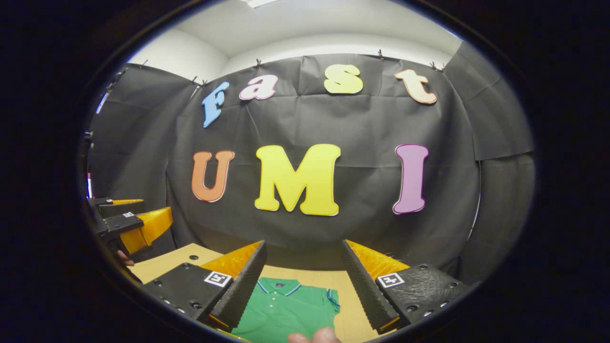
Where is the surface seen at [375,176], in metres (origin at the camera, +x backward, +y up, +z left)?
(-0.530, -0.007, -0.263)

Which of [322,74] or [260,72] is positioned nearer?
[322,74]

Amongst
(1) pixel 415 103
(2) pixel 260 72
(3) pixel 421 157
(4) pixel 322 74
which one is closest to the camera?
(3) pixel 421 157

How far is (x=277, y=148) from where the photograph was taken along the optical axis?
63.1cm

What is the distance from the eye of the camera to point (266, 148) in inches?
25.21

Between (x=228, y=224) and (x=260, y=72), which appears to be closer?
(x=228, y=224)

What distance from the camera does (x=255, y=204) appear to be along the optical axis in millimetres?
611

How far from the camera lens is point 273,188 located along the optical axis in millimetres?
604

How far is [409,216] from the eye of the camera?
49.2 cm

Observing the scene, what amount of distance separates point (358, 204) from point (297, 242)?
299 millimetres

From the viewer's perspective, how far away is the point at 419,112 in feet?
1.703

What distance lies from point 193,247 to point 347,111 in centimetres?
114.7

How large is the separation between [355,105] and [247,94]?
2.053 ft

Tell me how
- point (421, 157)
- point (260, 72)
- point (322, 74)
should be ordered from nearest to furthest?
point (421, 157) → point (322, 74) → point (260, 72)

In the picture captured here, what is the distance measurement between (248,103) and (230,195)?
22.36 inches

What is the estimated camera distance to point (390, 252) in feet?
1.727

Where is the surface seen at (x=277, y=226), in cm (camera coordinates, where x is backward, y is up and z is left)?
(-58.1, -23.8, 11.5)

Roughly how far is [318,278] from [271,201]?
0.440m

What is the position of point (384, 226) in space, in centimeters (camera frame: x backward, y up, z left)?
(-51.2, -22.8, -30.9)

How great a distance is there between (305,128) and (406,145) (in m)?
0.429

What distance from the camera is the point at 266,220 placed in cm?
59.3

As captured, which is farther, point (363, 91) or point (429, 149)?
point (363, 91)

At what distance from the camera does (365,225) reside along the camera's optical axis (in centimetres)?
52.2
